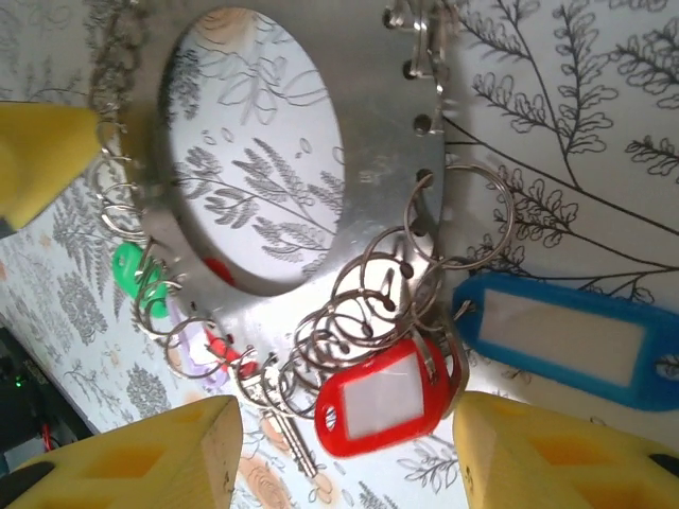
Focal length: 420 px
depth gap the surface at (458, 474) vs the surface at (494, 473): 44mm
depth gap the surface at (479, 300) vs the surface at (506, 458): 31mm
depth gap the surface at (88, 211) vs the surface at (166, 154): 62mm
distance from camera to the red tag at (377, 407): 105mm
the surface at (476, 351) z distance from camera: 100mm
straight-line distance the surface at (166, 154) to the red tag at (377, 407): 124mm
